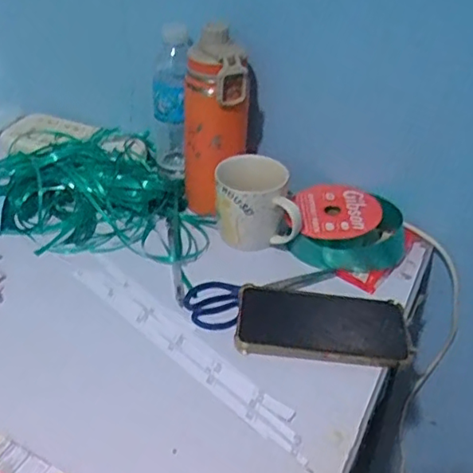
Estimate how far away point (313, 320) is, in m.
0.573
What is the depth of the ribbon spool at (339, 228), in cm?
67.3
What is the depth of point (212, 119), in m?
0.660
